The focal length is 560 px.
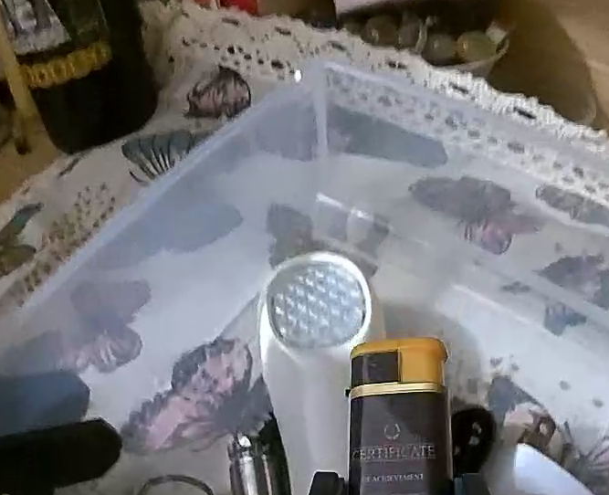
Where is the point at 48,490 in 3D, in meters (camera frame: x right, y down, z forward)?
(-0.066, 0.056, 0.121)

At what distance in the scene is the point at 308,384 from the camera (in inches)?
5.89

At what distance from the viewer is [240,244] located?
21.9cm

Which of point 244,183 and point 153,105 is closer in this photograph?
point 244,183

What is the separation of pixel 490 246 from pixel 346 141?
0.067 meters

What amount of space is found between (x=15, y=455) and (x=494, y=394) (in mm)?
149

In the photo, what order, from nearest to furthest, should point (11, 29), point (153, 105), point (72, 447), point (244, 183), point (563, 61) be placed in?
point (72, 447)
point (244, 183)
point (11, 29)
point (563, 61)
point (153, 105)

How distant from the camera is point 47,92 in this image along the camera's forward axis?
0.938 ft

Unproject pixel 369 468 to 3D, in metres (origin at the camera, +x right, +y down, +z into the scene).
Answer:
(0.013, 0.046, 0.110)

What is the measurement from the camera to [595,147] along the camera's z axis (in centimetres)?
22.7

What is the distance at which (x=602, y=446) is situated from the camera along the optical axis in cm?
16.1

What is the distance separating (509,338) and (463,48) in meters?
0.150

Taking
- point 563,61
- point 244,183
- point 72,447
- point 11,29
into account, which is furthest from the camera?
point 563,61

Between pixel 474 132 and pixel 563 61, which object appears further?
pixel 563 61

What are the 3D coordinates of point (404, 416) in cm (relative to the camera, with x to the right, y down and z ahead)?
(2.1, 3.6, 11.5)

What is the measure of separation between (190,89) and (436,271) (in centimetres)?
18.4

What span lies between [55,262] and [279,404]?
0.144 m

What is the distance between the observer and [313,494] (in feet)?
0.337

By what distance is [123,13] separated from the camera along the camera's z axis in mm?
283

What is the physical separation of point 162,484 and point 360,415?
0.084 m

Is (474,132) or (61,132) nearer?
(474,132)

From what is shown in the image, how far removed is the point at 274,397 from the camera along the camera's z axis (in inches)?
6.07

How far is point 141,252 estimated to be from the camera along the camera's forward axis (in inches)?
6.26
